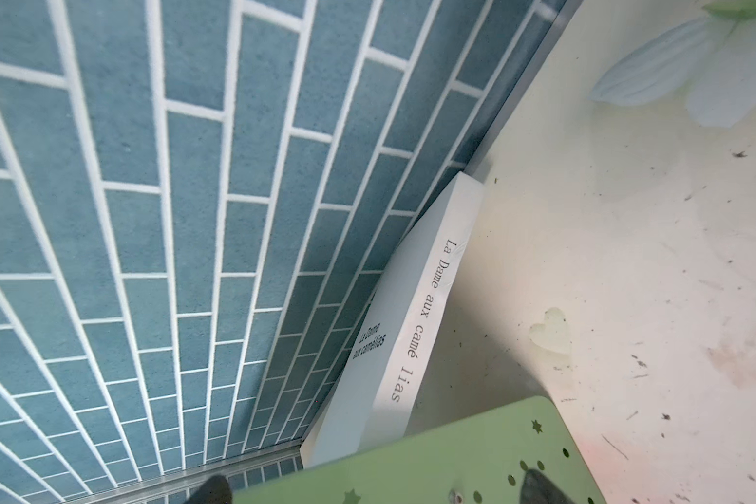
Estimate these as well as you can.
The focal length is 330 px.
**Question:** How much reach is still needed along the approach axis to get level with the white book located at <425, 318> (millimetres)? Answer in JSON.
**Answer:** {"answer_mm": 139}

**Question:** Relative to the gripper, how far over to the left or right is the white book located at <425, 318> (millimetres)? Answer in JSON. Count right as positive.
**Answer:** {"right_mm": 42}

